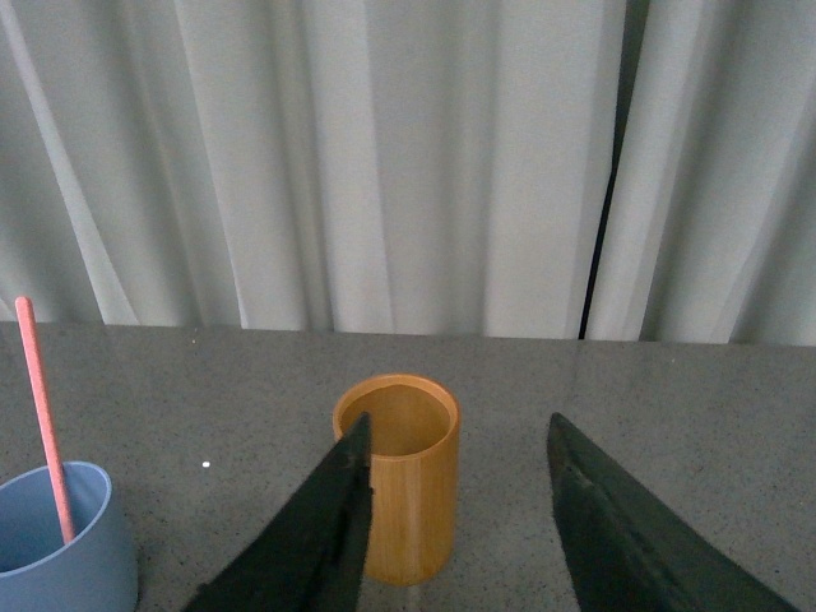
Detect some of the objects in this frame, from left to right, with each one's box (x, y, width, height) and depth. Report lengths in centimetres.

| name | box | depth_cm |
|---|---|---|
| blue cup | [0, 462, 138, 150] | 28.5 |
| gray curtain | [0, 0, 816, 344] | 52.0 |
| pink straw | [15, 296, 60, 248] | 30.1 |
| orange cup | [333, 374, 127, 211] | 36.7 |

